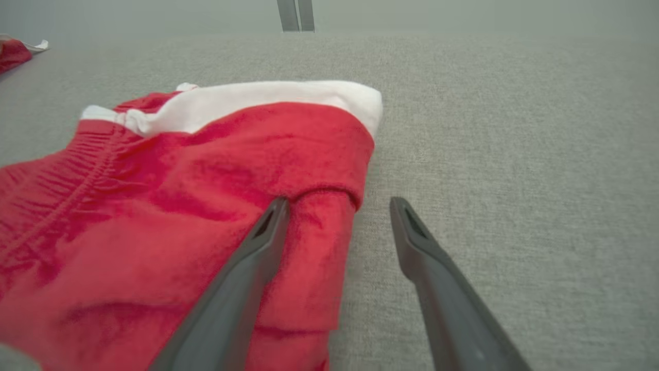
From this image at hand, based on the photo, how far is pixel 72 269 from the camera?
8.9cm

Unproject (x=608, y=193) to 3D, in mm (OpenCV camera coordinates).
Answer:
(153, 5, 131)

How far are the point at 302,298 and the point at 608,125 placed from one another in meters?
0.227

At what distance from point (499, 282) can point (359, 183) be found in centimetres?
7.6

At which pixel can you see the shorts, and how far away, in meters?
[154,205], 0.104 meters

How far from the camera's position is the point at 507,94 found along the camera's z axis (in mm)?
188

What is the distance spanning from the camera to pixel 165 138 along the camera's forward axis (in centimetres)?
11.8

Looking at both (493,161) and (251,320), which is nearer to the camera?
(251,320)

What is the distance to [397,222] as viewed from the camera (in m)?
0.095

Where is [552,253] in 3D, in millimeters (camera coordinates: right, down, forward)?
(104, 33, 115)

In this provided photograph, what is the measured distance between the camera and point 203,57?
257mm

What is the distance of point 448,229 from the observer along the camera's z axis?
0.409 feet

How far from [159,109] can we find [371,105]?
0.109 meters

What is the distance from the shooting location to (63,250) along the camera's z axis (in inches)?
3.79

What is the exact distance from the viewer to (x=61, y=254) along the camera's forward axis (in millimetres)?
96

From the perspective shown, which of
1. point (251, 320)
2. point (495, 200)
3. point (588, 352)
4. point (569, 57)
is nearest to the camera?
point (251, 320)

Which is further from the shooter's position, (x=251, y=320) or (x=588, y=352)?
(x=588, y=352)

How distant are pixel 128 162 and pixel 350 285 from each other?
115mm
